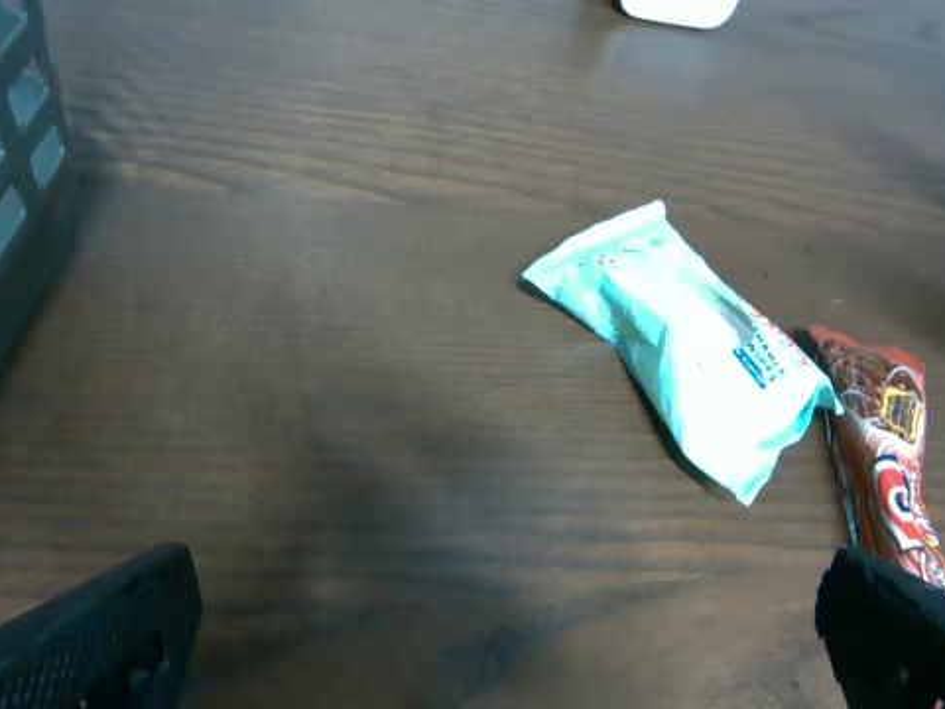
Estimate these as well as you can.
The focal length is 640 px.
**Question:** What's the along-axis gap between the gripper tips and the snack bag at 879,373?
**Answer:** Approximately 15.5 centimetres.

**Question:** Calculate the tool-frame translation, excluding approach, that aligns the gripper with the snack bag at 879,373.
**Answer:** Right by 15.0 centimetres / down by 4.6 centimetres.

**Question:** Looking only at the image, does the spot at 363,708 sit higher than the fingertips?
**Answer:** No.

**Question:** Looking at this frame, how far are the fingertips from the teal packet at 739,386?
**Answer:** Approximately 16.0 centimetres.

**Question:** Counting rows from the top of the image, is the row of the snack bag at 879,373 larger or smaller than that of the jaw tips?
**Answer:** Smaller.

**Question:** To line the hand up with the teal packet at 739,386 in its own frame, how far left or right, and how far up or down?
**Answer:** Right by 8.5 centimetres / down by 3.9 centimetres.

